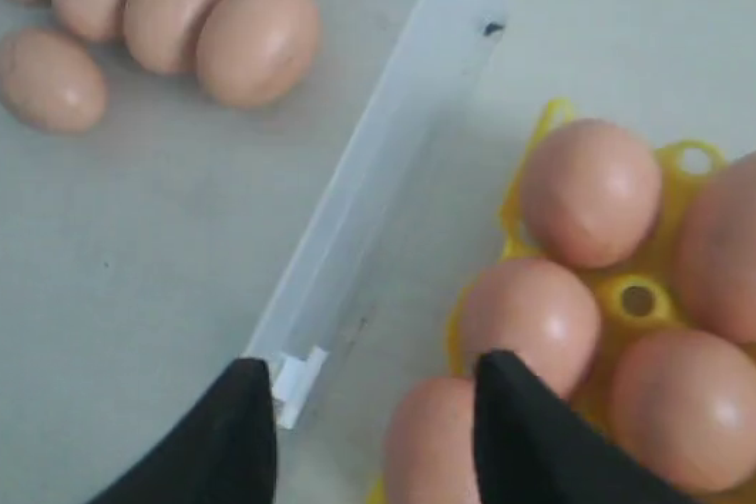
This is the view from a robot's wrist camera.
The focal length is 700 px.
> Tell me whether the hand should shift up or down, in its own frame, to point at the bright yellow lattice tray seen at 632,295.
down
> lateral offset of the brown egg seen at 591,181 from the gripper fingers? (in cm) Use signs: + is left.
-6.5
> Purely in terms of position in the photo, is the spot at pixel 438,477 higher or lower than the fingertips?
lower
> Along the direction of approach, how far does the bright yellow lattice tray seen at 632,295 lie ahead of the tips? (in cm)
8.8
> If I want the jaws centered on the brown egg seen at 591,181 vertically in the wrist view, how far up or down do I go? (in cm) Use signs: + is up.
1.2
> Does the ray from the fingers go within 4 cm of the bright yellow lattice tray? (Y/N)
N
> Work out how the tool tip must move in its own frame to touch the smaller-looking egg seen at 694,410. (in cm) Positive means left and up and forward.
[-8.1, -3.4, 4.6]
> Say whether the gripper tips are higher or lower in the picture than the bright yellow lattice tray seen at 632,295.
lower
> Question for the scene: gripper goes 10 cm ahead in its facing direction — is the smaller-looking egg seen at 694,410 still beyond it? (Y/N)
N
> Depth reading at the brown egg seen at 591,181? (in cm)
20.2
